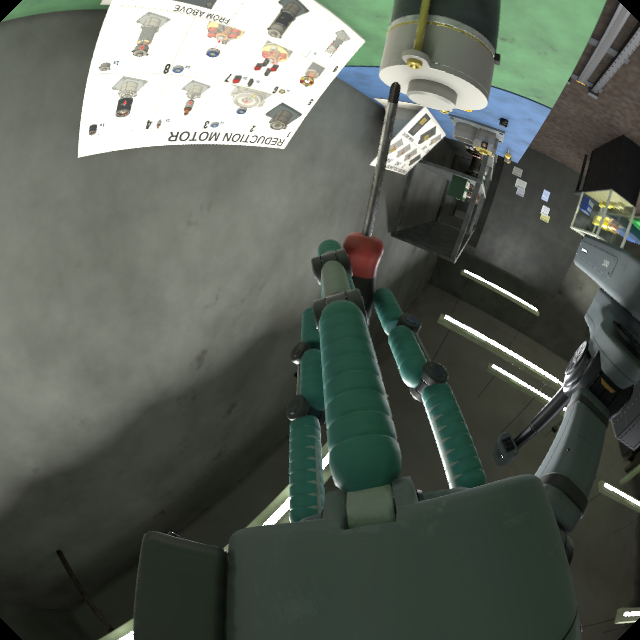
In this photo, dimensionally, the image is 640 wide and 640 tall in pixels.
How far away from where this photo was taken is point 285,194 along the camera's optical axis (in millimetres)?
670

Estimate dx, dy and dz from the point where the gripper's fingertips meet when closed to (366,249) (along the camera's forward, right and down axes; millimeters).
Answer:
(-23, 12, -28)

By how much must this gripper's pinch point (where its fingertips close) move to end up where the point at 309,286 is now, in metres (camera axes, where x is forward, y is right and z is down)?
(0.853, -0.057, -0.117)

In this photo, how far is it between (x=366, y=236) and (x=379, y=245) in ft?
0.034

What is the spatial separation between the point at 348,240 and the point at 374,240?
16 millimetres

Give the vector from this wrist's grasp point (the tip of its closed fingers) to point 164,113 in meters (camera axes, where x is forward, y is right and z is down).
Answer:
(0.068, -0.235, -0.276)

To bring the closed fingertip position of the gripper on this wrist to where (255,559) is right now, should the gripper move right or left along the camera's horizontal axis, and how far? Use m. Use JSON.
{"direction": "left", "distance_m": 0.029}

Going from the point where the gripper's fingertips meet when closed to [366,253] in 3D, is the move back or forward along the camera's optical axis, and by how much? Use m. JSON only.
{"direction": "back", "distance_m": 0.022}

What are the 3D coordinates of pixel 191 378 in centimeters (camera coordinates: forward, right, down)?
(69.5, -37.6, 17.1)

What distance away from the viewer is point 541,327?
339.1cm

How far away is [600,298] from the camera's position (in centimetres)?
27.7

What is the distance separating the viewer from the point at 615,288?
21.6cm

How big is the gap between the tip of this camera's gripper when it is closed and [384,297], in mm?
28

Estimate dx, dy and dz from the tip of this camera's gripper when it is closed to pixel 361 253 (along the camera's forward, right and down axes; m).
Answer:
(-0.021, 0.009, -0.026)

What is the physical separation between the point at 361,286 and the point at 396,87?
12.9 cm

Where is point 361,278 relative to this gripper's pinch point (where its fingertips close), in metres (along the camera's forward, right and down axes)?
(-0.012, 0.010, -0.012)

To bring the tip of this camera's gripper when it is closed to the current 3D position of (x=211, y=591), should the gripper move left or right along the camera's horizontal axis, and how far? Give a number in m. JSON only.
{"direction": "left", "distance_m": 0.040}

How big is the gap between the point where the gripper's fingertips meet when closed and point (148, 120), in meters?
0.370

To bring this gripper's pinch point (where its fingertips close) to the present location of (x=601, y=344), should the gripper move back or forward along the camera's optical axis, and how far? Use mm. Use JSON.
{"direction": "forward", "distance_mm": 29}

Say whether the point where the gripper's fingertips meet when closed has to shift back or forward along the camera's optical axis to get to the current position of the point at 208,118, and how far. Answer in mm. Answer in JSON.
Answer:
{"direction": "forward", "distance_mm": 130}
